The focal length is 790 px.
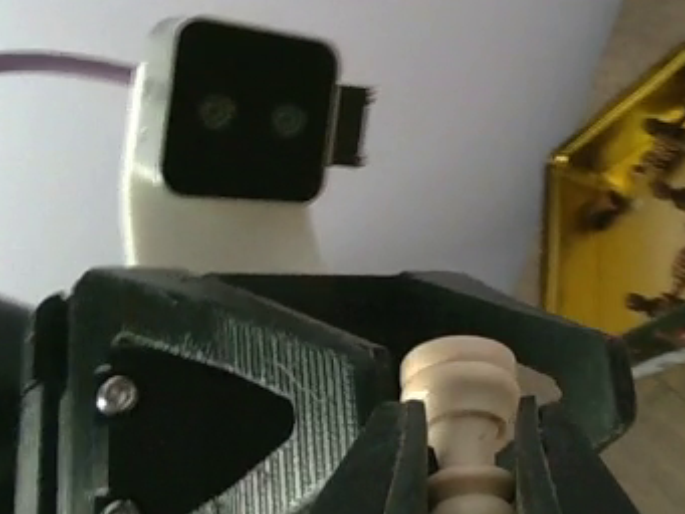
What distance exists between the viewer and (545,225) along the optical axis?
56.3cm

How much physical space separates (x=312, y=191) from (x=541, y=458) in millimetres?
130

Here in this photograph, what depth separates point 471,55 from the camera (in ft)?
2.30

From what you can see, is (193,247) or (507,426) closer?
(507,426)

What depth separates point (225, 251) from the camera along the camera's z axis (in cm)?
19.4

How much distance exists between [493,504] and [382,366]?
1.15 inches

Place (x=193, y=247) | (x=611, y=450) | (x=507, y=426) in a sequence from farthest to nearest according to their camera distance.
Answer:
(x=611, y=450) → (x=193, y=247) → (x=507, y=426)

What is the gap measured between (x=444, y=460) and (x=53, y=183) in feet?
2.10

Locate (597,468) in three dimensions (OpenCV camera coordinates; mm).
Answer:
(24, 20, 72)

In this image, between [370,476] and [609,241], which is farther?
[609,241]

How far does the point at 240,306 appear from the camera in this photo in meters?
0.14

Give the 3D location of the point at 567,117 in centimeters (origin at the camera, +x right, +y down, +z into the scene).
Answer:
(21.7, -13.4, 73.0)

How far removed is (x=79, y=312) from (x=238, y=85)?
0.199ft

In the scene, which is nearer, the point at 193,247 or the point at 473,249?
the point at 193,247

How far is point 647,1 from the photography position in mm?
593

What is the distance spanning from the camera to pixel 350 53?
0.68 meters

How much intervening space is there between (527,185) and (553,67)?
11.7 centimetres

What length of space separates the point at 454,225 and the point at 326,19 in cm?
22.6

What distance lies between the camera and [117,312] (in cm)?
15.4

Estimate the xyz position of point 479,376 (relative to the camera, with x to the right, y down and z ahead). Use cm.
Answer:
(1.7, 1.5, 9.7)

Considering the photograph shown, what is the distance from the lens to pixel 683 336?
417 millimetres

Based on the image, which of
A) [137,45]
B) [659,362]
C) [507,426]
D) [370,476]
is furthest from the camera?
[137,45]

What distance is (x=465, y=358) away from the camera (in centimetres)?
10.0
